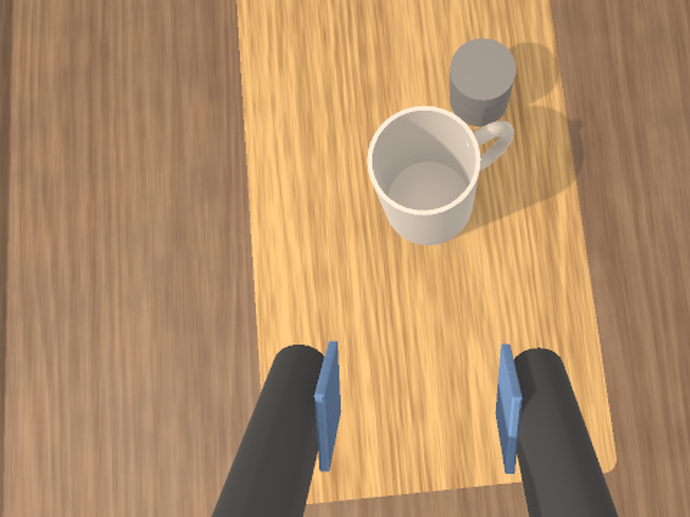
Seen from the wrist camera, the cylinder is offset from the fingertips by 43 millimeters right.
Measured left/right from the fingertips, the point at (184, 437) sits 189 millimeters left.
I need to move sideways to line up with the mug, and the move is 6 millimeters right.
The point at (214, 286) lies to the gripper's left.
